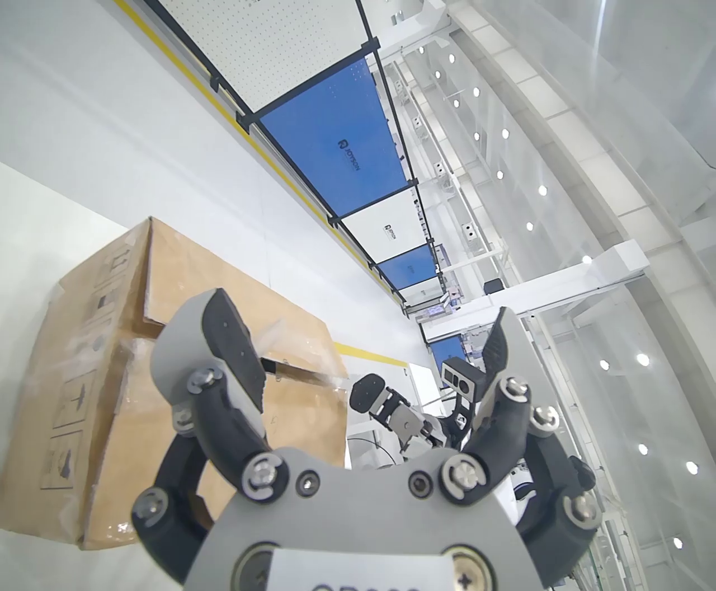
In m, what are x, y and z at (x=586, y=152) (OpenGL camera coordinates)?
(6.174, 4.017, -7.092)

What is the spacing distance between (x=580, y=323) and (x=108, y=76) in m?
11.407

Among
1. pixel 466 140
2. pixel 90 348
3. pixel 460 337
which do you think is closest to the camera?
pixel 90 348

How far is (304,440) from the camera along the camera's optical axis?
330 millimetres

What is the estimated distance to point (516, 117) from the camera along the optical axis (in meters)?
8.692

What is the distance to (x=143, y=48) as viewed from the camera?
1.272 metres

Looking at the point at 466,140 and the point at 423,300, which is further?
the point at 466,140

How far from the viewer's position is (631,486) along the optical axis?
7.067 m

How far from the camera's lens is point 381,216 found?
11.466ft

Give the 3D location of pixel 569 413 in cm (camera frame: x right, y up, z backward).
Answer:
(633.6, -371.9, -805.0)

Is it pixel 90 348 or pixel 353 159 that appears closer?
pixel 90 348

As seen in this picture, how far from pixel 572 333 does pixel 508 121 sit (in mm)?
7492

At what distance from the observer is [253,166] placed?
2003 mm

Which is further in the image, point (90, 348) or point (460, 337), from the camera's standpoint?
point (460, 337)

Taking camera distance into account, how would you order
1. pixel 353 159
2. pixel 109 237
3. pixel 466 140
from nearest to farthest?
pixel 109 237
pixel 353 159
pixel 466 140

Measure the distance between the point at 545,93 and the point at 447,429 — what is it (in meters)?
11.116

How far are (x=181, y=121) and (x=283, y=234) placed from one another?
3.048ft

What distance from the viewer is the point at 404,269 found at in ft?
16.357

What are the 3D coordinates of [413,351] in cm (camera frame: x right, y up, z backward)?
(102.2, -121.0, -580.0)

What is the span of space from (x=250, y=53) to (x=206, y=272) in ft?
7.192

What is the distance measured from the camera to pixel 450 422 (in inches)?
15.74

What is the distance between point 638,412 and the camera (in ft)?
23.956

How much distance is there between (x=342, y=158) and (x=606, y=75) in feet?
28.429
